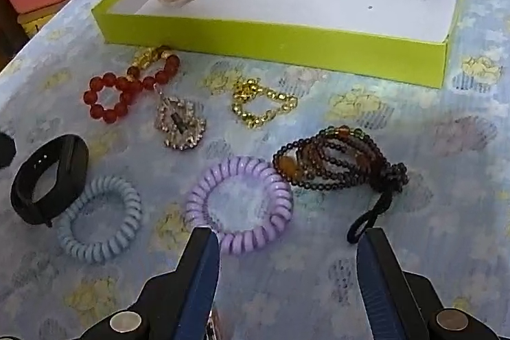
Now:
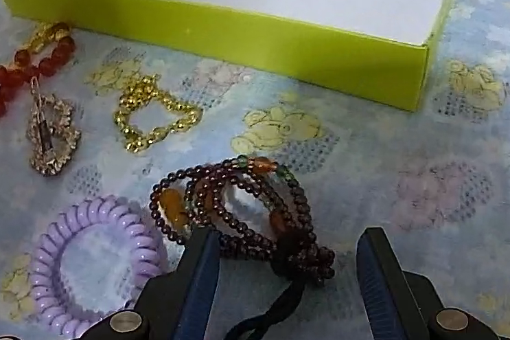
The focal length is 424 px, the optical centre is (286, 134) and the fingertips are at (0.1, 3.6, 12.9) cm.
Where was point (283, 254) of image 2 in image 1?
[376, 172]
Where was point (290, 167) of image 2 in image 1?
[365, 127]
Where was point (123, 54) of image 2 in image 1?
[224, 66]
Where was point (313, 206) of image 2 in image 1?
[383, 150]
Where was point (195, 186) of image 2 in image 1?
[302, 151]
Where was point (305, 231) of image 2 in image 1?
[383, 161]
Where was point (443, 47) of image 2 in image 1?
[455, 47]
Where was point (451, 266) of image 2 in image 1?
[475, 175]
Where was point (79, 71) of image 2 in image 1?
[190, 79]
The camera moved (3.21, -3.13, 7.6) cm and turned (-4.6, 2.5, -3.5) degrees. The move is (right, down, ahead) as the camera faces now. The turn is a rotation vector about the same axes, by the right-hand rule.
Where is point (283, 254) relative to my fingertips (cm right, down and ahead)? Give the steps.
Match in image 1: (376, 172)
Lens distortion: small
With the camera's turn undone = (376, 172) rotated by (4.6, -2.5, 3.5) degrees = (355, 142)
Parallax in y = 142 - 254 = -112 px
Pixels from centre = 142 - 134 = 8 px
Depth = (focal length * move down - pixels from centre * move ahead) / parallax = (424 * (-3.13) - 8 * 7.6) / (-112) = (-1327.12 - 60.8) / (-112) = -1387.92 / (-112) = 12.4 cm
Right of the camera = (x - centre x) * depth / focal length = (283 - 286) * 12.4 / 424 = -0.1 cm
Down from the camera = (y - centre y) * depth / focal length = (254 - 134) * 12.4 / 424 = 3.5 cm
From the fingertips = (right, down, depth) - fingertips = (-0.1, 3.5, 12.4) - (0.1, 3.6, 12.9) = (-0.2, -0.1, -0.5) cm
Between the fingers? yes
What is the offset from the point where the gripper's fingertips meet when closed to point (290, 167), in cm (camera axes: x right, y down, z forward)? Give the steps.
Match in image 1: (365, 127)
Lens distortion: small
With the camera's turn undone = (365, 127) rotated by (4.6, -2.5, 3.5) degrees = (348, 97)
Parallax in y = 97 - 167 = -70 px
Pixels from centre = 97 - 134 = -37 px
Depth = (focal length * move down - pixels from centre * move ahead) / parallax = (424 * (-3.13) - (-37) * 7.6) / (-70) = (-1327.12 - (-281.2)) / (-70) = -1045.92 / (-70) = 14.9 cm
Right of the camera = (x - centre x) * depth / focal length = (290 - 286) * 14.9 / 424 = 0.1 cm
Down from the camera = (y - centre y) * depth / focal length = (167 - 134) * 14.9 / 424 = 1.2 cm
From the fingertips = (right, down, depth) - fingertips = (0.1, 1.2, 14.9) - (0.1, 3.6, 12.9) = (0.0, -2.4, 2.0) cm
Between the fingers? no
